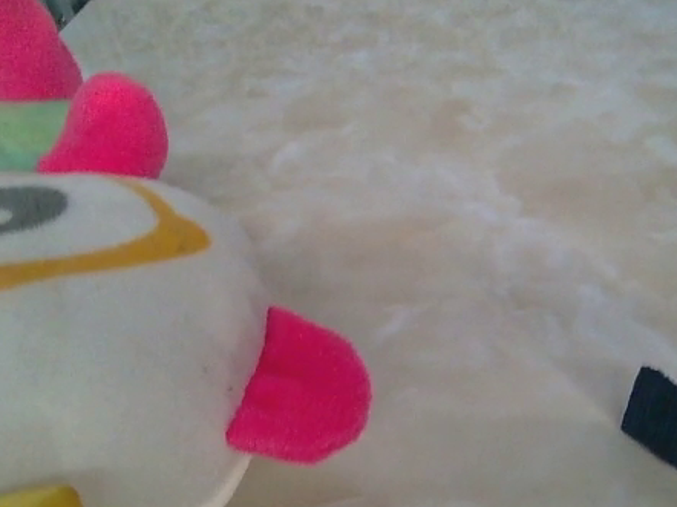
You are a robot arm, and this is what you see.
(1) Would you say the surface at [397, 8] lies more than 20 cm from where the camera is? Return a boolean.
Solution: True
